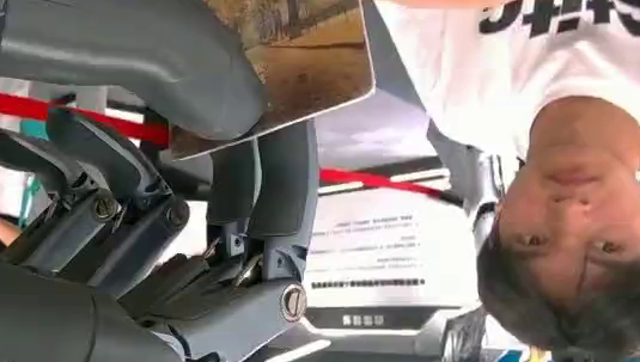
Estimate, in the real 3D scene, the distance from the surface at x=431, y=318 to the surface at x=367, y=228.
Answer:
~5.0 feet.
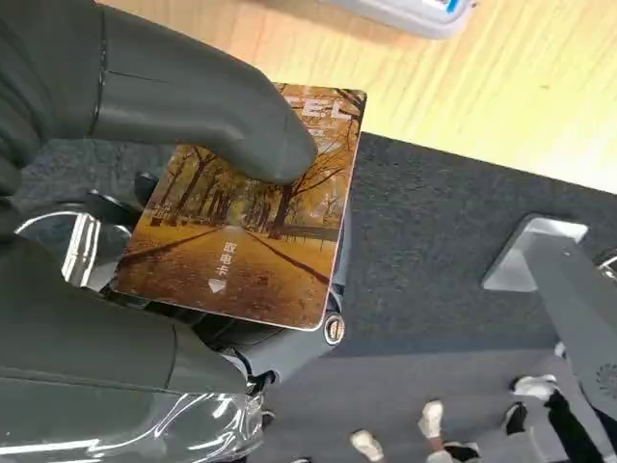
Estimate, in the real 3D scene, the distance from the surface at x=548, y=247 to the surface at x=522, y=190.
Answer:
~0.8 feet.
